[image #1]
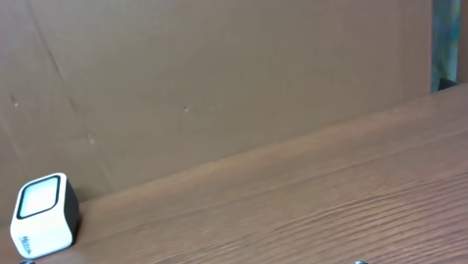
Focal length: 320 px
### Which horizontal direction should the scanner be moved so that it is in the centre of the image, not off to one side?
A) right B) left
A)

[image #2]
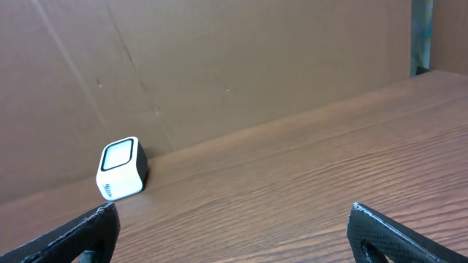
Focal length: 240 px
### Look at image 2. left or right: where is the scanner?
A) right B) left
B)

